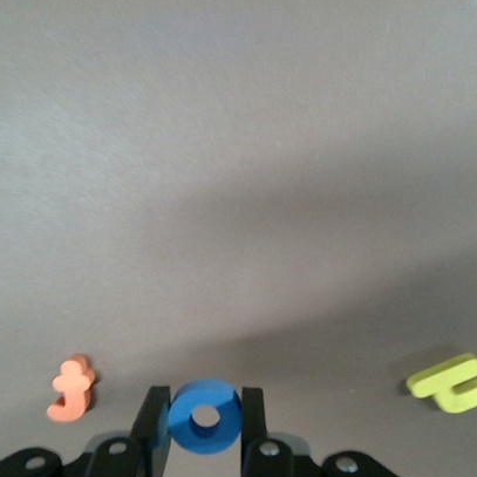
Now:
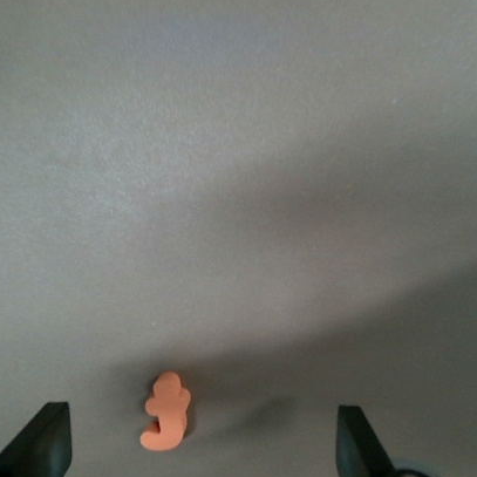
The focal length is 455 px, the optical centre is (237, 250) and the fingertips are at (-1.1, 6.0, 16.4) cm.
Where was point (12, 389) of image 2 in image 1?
out of view
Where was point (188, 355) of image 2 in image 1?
[95, 341]
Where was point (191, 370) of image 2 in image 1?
[98, 355]
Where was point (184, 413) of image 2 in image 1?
[87, 391]
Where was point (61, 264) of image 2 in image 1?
out of view
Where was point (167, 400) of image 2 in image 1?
[73, 378]
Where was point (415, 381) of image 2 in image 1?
[284, 372]
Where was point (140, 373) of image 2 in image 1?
[51, 354]
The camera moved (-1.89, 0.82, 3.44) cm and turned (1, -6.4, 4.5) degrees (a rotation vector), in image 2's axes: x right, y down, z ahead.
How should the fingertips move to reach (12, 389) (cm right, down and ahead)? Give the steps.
In image 1: out of view, so can't triangulate
Estimated depth ≈ 19.0 cm
Right of the camera = (x - centre x) * depth / focal length = (12 - 237) * 19.0 / 455 = -9.4 cm
Down from the camera = (y - centre y) * depth / focal length = (389 - 250) * 19.0 / 455 = 5.8 cm
From the fingertips = (right, down, depth) - fingertips = (-9.4, 5.8, 19.0) - (-1.1, 6.0, 16.4) = (-8.3, -0.2, 2.6) cm
Between the fingers? no
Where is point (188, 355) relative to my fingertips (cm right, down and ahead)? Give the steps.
In image 1: (95, 341)
Lens distortion: small
Without the rotation = (95, 341) rotated by (-1, 6.4, -4.5) degrees = (156, 355)
Shift in x = 156 - 188 = -32 px
Pixels from centre = 156 - 237 = -81 px
Depth = (focal length * move right - pixels from centre * move ahead) / shift = (455 * (-1.89) - (-81) * 3.44) / (-32) = (-859.95 - (-278.64)) / (-32) = -581.31 / (-32) = 18.2 cm
Right of the camera = (x - centre x) * depth / focal length = (188 - 237) * 18.2 / 455 = -2.0 cm
Down from the camera = (y - centre y) * depth / focal length = (355 - 250) * 18.2 / 455 = 4.2 cm
From the fingertips = (right, down, depth) - fingertips = (-2.0, 4.2, 18.2) - (-1.1, 6.0, 16.4) = (-0.9, -1.8, 1.8) cm
Between the fingers? no
